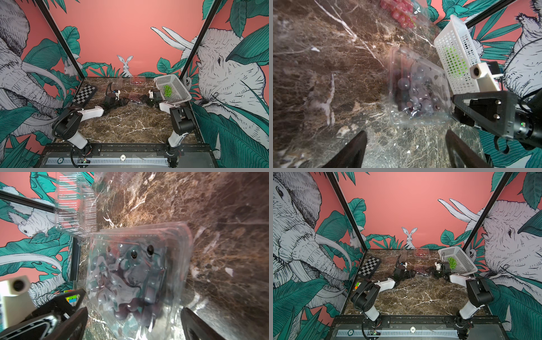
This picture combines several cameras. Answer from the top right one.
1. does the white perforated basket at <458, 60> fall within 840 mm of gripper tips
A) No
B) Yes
B) Yes
